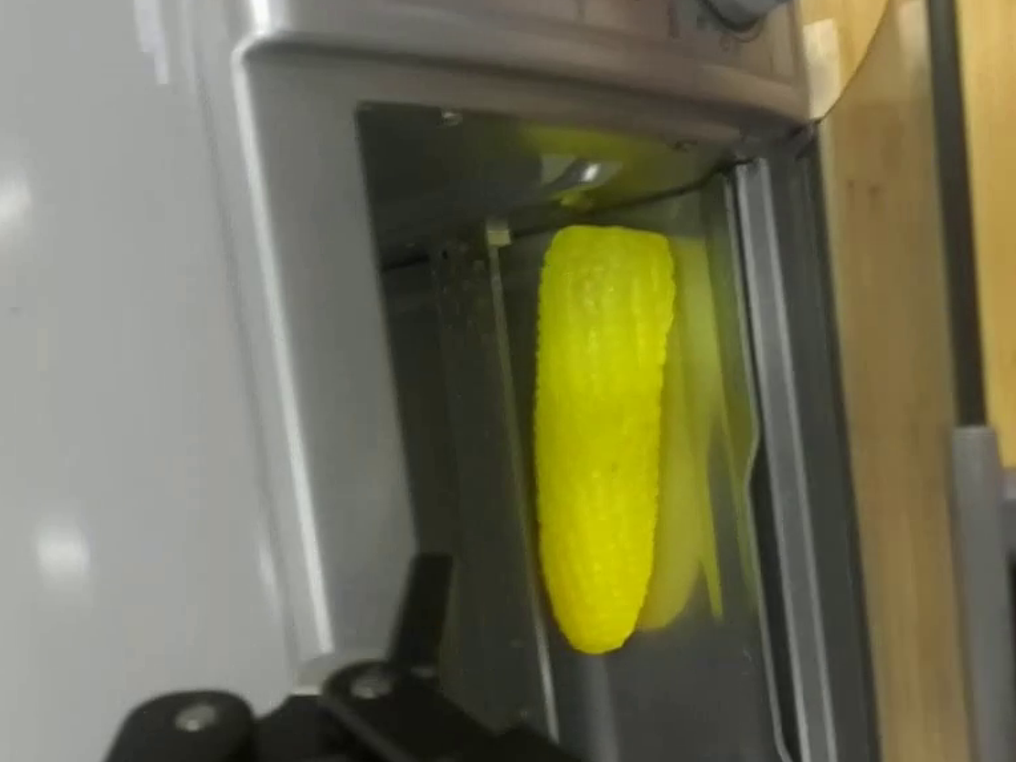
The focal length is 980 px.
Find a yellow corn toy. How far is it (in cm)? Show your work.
Position in the image: (604, 298)
Opposite edges: (593, 652), (609, 228)
Apparent span = sqrt((609 - 593)**2 + (652 - 228)**2) = 424 px
Physical span ~ 15.8 cm
Distance = focal length * physical span / apparent span = 980 * 15.8 / 424 = 36.5 cm
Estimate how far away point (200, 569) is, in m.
0.230
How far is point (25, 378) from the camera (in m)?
0.280
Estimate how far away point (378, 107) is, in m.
0.216
